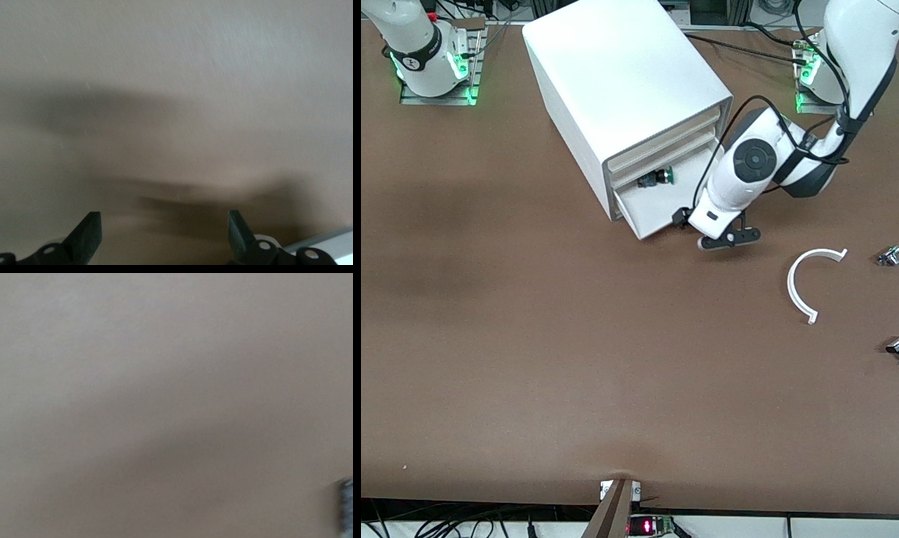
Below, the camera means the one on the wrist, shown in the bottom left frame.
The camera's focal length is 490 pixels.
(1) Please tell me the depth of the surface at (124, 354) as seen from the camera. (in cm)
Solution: Approx. 48.6 cm
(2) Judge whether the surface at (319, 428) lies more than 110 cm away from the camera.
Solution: No
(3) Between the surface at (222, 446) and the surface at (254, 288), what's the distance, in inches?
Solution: Approx. 6.6 in
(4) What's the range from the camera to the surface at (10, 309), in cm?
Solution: Approx. 46.6 cm
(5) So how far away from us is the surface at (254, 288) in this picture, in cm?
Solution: Approx. 49.7 cm
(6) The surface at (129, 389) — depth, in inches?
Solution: Approx. 19.3 in
